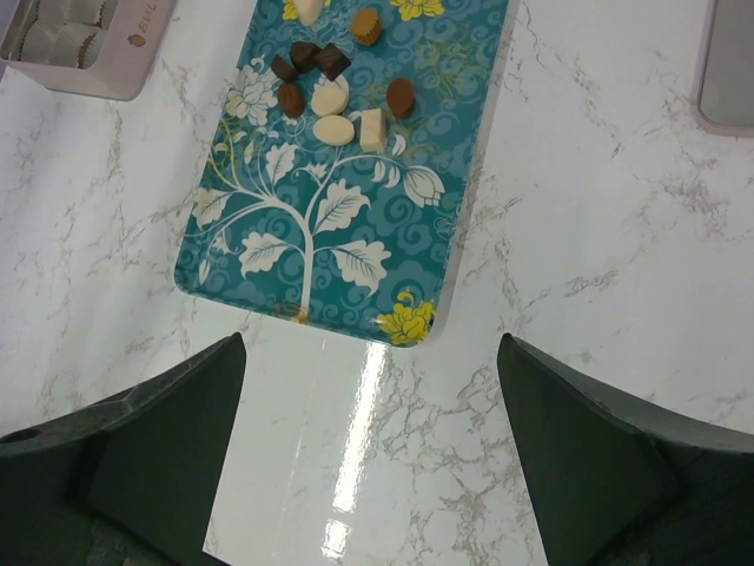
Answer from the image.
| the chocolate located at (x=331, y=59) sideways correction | 1.4 inches left |
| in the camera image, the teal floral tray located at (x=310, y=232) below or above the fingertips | above |
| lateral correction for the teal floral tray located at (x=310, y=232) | 2.2 inches left |
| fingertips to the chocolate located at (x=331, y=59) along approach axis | 14.4 inches |
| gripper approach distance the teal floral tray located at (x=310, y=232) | 9.1 inches |
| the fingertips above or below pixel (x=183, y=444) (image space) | above |
